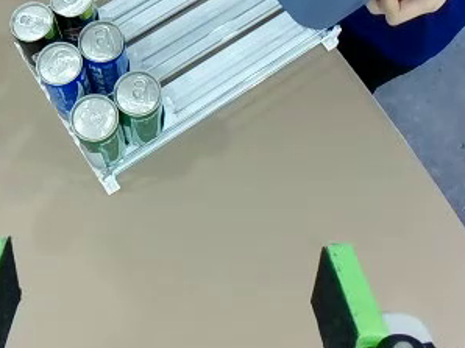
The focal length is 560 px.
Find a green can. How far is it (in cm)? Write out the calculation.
Pixel: (138, 91)
Edges: (120, 111), (161, 104)
Apparent span = √((161 - 120)² + (111 - 104)²) = 42 px
Actual span ≈ 4.4 cm
Depth = focal length · actual span / apparent span = 560 · 4.4 / 42 = 58.7 cm
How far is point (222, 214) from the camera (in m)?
0.689
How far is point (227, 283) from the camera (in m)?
0.661
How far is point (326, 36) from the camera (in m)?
0.757
